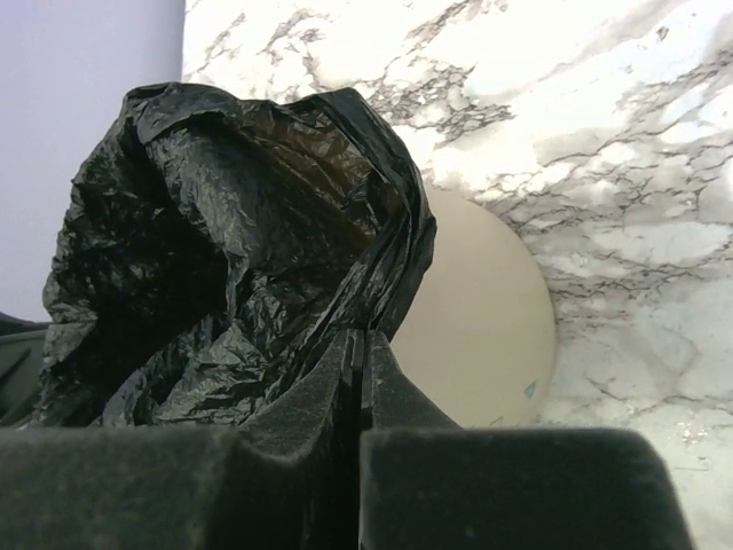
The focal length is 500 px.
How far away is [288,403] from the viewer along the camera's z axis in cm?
9.0

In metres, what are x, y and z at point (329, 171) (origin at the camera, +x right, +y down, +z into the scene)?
(-0.013, -0.037, 0.177)

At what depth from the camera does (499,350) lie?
25.8 cm

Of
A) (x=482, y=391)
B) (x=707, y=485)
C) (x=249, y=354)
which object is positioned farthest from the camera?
(x=707, y=485)

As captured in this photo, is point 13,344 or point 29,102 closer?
point 13,344

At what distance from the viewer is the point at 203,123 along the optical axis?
0.188m

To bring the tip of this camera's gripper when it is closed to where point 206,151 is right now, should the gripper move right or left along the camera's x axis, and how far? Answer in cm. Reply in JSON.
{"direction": "left", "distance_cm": 5.7}

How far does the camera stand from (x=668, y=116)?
29.2cm

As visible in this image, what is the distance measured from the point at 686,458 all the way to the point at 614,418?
44mm

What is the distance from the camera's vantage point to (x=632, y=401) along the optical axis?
308mm

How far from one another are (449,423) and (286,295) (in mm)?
88

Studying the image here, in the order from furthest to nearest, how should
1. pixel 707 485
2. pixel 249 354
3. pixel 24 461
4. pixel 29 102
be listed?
pixel 29 102, pixel 707 485, pixel 249 354, pixel 24 461

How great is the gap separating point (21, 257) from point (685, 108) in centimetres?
75.9

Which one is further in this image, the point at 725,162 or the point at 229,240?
the point at 725,162

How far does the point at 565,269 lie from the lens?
0.338 m

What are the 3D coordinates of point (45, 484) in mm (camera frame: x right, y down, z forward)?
(-21, 13, 32)

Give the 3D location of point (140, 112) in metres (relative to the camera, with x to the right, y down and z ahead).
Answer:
(-0.092, -0.066, 0.204)

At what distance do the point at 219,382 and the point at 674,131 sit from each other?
0.957ft

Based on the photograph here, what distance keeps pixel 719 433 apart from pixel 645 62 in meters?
0.226

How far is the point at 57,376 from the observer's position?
0.288 m

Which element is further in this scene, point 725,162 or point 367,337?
point 725,162

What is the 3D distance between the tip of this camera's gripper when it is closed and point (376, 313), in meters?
0.010

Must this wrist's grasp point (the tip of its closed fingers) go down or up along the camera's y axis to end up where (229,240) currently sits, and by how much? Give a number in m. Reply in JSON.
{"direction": "up", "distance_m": 0.031}

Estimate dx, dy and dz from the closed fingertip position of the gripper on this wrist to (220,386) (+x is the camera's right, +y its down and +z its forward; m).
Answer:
(-0.047, 0.016, 0.013)

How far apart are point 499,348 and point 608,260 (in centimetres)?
11.6

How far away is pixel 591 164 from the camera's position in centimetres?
32.5

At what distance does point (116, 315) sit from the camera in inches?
12.05
